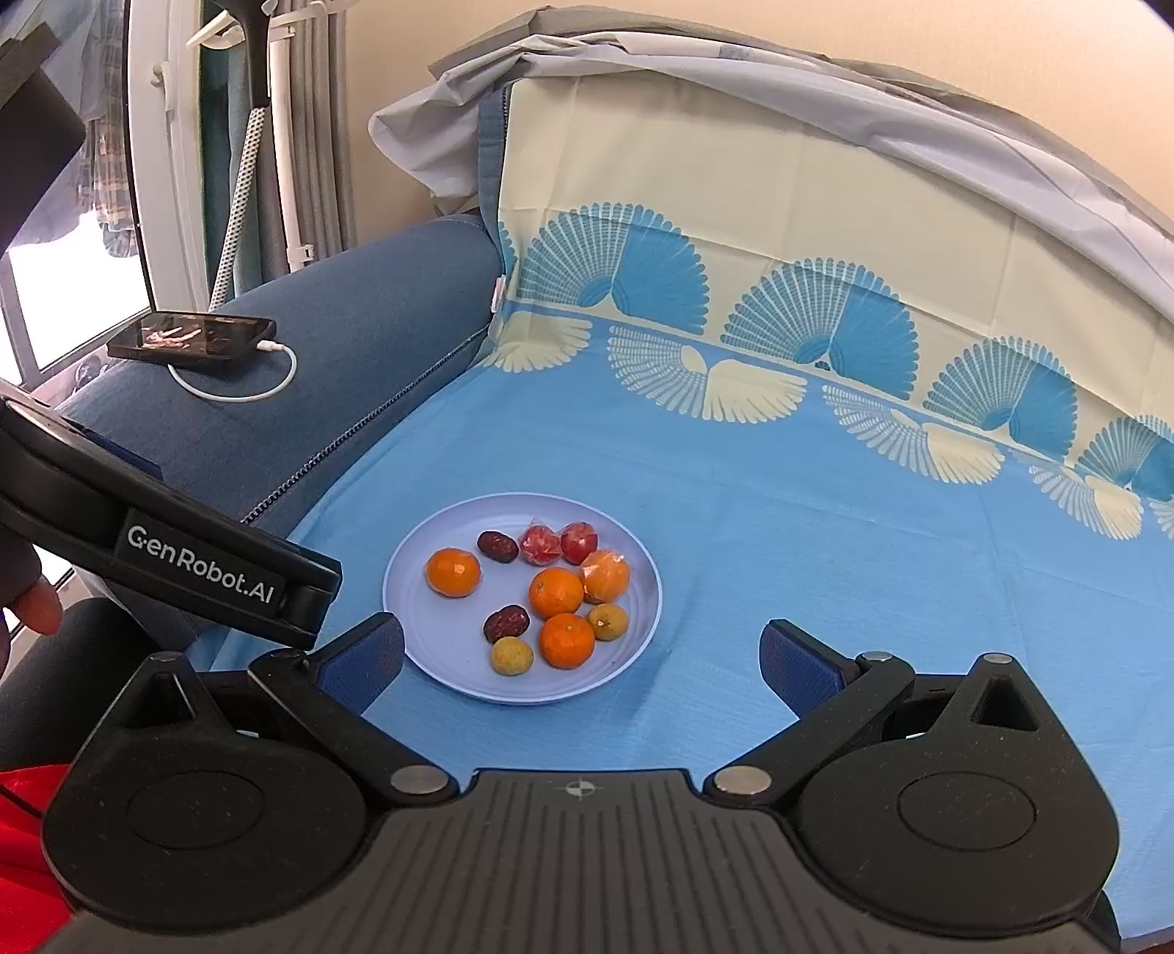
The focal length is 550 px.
From the camera's own point of view, is the phone toward its right or left?
=> left
If a spotlight crossed the photo starting at the left edge, would it light the phone before or after lighting the centre?
=> before
